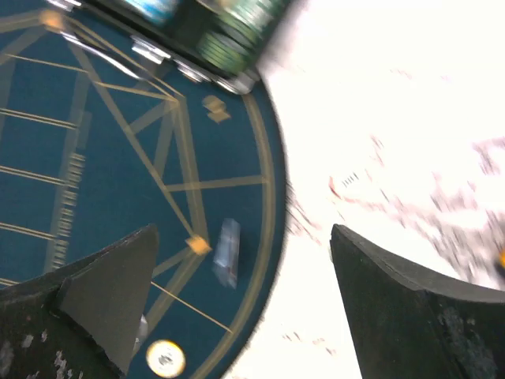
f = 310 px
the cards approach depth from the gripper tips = 8.3cm.
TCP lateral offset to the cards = Left by 2.5cm.
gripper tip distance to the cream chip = 26.9cm.
